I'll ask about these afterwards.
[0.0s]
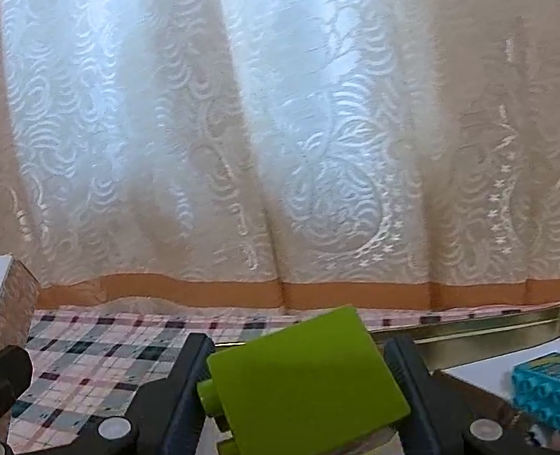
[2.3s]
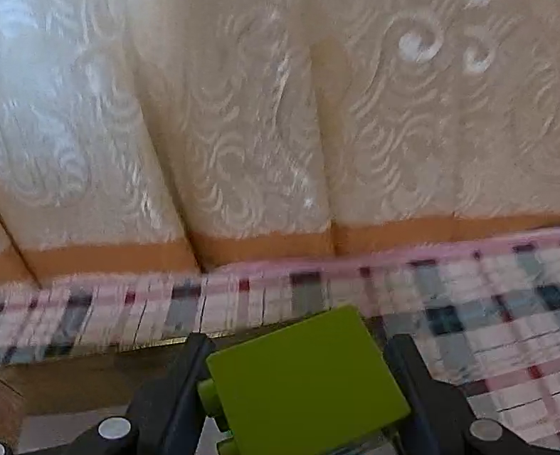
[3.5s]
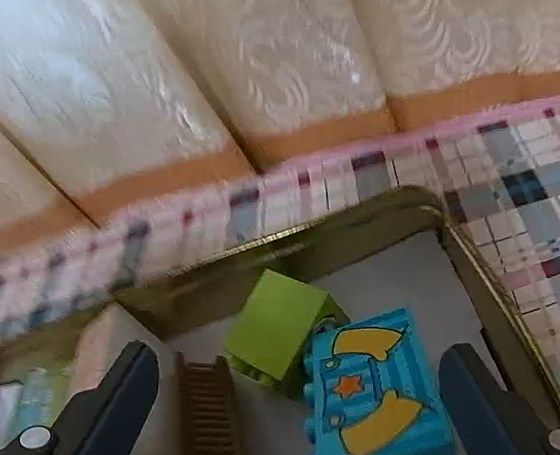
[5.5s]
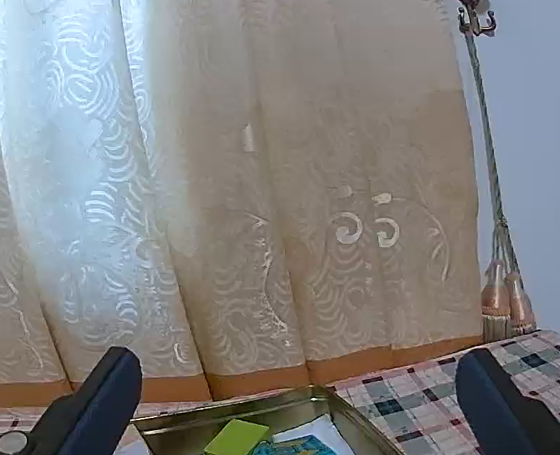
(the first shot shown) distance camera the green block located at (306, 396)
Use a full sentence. From the lens, the green block located at (306, 396) is about 3.5 in away.
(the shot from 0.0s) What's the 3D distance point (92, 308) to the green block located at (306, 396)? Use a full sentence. The actual distance between point (92, 308) and the green block located at (306, 396) is close to 17.9 in.
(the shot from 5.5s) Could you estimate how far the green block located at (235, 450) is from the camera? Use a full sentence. From where the picture was taken, the green block located at (235, 450) is about 10.3 in away.
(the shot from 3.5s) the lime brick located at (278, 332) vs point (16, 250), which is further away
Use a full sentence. Out of the lime brick located at (278, 332) and point (16, 250), the one further from the camera is point (16, 250).
